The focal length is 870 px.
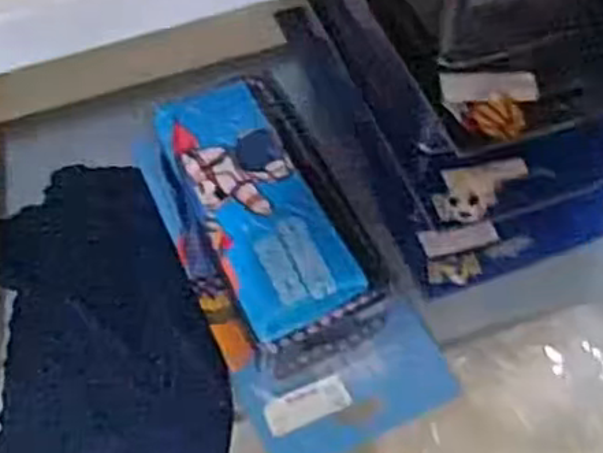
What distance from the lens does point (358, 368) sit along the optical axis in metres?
0.54

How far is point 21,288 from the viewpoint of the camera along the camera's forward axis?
58.2cm

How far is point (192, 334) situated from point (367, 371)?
0.13 metres

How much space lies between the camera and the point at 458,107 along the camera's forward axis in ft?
1.48

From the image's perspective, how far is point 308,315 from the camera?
0.50 meters

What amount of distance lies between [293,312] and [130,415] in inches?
5.77

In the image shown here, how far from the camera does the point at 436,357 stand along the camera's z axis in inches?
21.32

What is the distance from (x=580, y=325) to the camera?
754 millimetres

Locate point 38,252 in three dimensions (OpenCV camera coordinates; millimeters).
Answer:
(-181, 17, 598)

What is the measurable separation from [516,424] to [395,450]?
4.15 inches

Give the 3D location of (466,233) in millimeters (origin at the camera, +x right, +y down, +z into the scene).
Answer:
(109, 4, 581)

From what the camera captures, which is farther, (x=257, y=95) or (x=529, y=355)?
(x=529, y=355)

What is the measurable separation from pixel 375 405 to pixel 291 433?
0.168ft

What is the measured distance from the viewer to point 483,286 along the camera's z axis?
22.37 inches

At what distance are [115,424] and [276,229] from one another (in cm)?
16.7

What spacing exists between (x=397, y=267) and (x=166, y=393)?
6.77 inches

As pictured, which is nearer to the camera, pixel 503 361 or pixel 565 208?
pixel 565 208

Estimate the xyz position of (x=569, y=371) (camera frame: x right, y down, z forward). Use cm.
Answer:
(22.6, 12.1, 75.8)

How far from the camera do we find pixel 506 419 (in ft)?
2.49

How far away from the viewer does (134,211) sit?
0.62 meters

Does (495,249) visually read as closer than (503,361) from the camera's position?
Yes

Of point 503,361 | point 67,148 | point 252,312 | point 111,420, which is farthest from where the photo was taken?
point 503,361

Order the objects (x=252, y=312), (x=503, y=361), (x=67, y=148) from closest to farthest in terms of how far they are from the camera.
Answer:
(x=252, y=312)
(x=67, y=148)
(x=503, y=361)
